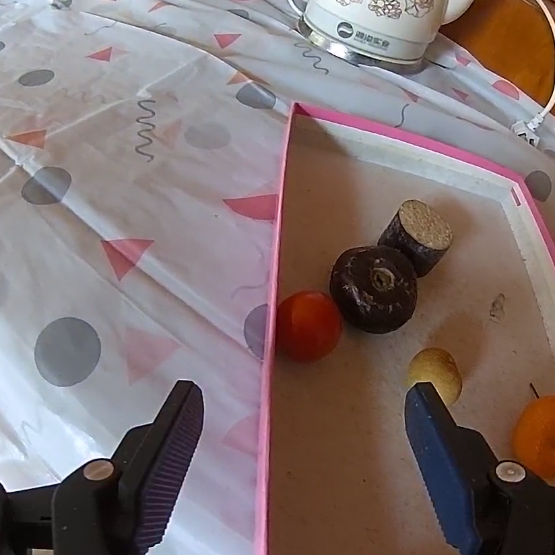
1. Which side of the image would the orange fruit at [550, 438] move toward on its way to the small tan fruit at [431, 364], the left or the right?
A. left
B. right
A.
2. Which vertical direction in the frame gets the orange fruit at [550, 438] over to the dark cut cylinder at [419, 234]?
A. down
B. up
B.
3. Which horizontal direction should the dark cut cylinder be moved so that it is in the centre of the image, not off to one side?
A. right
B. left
B.
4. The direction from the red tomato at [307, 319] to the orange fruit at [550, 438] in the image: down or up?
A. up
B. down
B.
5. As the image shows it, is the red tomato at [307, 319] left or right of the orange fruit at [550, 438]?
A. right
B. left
B.
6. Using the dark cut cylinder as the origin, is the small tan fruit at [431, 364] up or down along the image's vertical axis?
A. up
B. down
B.
